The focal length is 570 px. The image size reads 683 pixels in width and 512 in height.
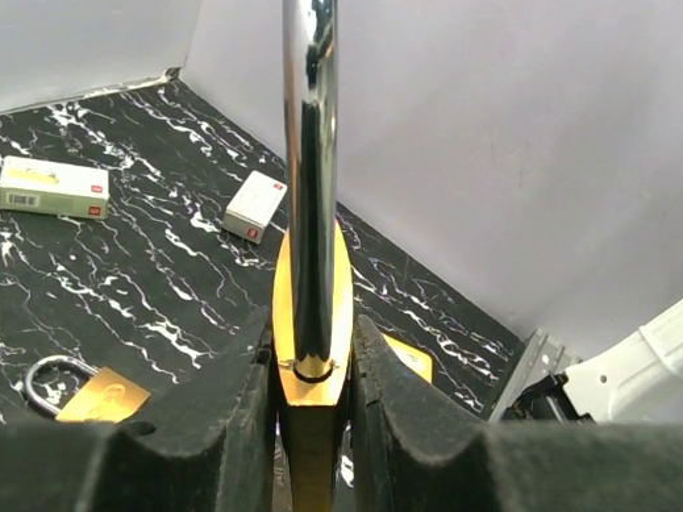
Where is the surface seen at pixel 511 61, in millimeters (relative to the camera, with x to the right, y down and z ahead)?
(215, -247, 728)

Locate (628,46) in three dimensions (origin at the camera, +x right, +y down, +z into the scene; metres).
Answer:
(0.329, -0.240, 0.660)

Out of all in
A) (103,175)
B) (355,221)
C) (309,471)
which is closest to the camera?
(309,471)

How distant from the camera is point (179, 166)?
0.802 m

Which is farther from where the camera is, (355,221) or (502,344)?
(355,221)

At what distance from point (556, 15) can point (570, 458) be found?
2.479ft

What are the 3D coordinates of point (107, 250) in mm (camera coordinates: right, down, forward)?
(-264, -6, 630)

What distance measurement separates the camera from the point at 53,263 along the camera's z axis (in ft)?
1.922

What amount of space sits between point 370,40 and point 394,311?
385mm

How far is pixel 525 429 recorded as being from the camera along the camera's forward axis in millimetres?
40

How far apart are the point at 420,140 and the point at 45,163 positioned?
49.6 cm

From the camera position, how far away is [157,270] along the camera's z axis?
64.0 centimetres

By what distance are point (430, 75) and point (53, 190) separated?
50.4 cm

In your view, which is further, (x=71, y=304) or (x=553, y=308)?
(x=553, y=308)

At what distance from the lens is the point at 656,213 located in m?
0.712

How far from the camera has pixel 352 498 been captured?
1.743 feet

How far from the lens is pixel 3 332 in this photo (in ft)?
1.664

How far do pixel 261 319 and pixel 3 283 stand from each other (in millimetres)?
514

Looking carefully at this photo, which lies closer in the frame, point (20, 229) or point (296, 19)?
point (296, 19)

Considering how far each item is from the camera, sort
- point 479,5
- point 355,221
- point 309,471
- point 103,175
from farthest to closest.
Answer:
point 355,221
point 479,5
point 103,175
point 309,471

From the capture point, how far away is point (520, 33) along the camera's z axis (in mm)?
711

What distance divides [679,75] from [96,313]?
68.4 cm

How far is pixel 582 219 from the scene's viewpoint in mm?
759
